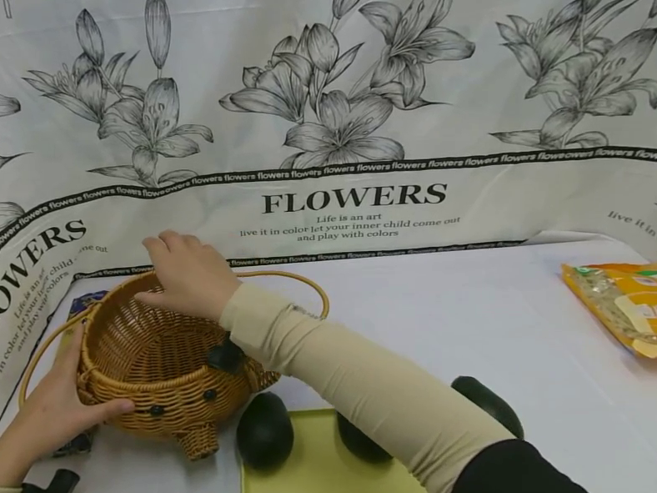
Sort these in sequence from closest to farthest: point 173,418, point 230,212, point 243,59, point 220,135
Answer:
point 173,418 → point 243,59 → point 220,135 → point 230,212

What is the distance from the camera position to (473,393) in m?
0.50

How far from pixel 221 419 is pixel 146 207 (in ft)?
1.28

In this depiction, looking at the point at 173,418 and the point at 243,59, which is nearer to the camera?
the point at 173,418

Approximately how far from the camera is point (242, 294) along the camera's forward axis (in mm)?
363

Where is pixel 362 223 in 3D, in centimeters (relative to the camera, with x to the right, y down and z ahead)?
(5.6, -4.6, 73.4)

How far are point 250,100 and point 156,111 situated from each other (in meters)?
0.14

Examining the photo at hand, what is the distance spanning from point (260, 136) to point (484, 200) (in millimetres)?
397

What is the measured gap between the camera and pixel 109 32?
1.474 ft

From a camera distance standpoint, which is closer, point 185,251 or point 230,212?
point 185,251

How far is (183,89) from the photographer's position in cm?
50.5

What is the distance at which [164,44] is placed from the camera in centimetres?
47.5

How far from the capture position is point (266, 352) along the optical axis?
34.8 centimetres

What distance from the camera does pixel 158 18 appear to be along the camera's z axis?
1.490 ft

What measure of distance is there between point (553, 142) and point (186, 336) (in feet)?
2.11

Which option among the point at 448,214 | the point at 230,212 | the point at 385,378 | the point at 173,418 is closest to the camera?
the point at 385,378

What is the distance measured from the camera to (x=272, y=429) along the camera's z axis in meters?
0.46

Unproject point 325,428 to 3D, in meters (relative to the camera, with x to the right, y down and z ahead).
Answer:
(-0.005, 0.244, 0.509)

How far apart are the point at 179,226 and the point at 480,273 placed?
1.718 ft

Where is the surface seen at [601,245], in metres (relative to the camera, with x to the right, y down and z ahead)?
(0.457, -0.004, 0.813)

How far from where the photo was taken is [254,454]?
1.455 feet

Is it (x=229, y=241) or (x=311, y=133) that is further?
(x=229, y=241)

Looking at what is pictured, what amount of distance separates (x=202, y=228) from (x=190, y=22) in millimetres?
362
